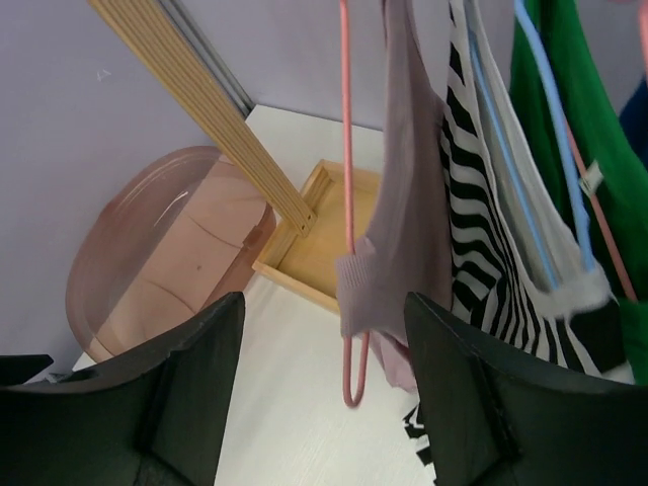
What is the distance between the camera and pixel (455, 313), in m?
0.496
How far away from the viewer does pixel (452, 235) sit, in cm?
45.2
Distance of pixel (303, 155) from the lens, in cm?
82.5
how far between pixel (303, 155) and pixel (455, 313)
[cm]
47.8
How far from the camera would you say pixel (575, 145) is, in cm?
23.8
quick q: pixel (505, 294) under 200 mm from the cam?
No.
